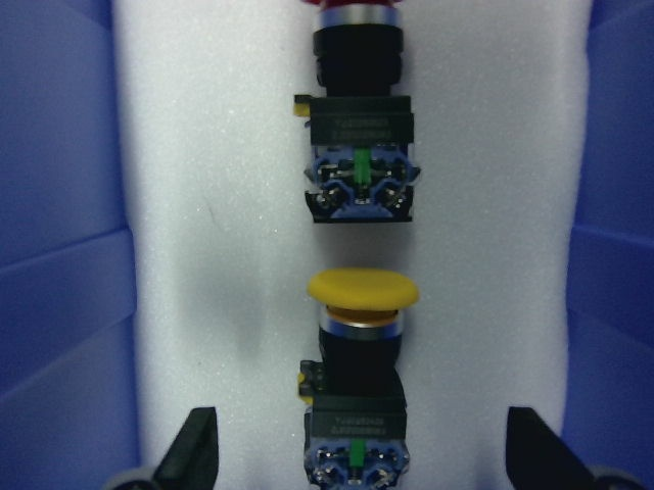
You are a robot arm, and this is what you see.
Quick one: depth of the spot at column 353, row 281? 0.167 m
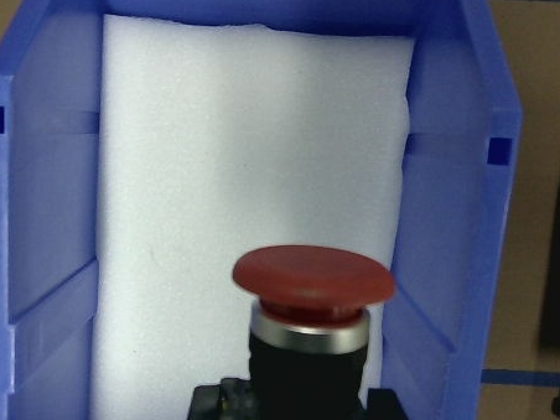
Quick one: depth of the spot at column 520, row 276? 0.369 m
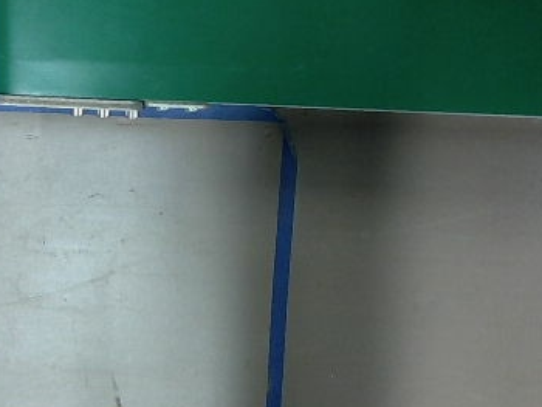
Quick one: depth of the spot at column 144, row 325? 0.456 m
